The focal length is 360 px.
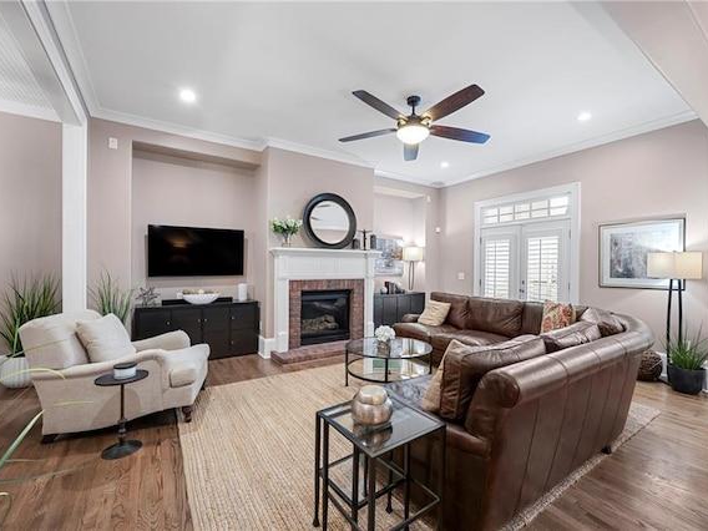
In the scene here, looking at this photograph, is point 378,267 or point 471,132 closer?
point 471,132

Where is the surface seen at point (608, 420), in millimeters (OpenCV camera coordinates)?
(1738, 1056, 2408)

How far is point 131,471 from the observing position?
7.70 ft

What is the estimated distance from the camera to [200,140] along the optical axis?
15.5 feet

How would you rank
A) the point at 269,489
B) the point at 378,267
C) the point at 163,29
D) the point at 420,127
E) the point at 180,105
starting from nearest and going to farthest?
the point at 269,489
the point at 163,29
the point at 420,127
the point at 180,105
the point at 378,267

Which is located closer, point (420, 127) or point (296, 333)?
point (420, 127)

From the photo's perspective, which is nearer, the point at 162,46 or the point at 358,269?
the point at 162,46

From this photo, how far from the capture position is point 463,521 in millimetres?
1729

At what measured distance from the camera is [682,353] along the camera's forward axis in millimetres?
3614

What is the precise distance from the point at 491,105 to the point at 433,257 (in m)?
3.67

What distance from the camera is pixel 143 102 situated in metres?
3.92

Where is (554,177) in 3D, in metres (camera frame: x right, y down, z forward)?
(2.95, -1.29, 5.23)

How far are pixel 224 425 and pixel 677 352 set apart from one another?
176 inches

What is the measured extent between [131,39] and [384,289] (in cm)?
504

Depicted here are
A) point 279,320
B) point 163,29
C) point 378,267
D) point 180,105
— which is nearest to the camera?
point 163,29

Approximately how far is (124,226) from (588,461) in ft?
16.4

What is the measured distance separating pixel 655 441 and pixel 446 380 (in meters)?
2.10

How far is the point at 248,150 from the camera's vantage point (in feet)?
16.7

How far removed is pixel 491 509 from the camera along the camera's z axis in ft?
5.54

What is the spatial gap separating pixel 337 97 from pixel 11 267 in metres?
3.87

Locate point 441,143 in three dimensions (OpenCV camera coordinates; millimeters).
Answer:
(1226, -1688, 4970)

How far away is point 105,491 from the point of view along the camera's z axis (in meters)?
2.16

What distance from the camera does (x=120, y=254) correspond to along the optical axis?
423 centimetres
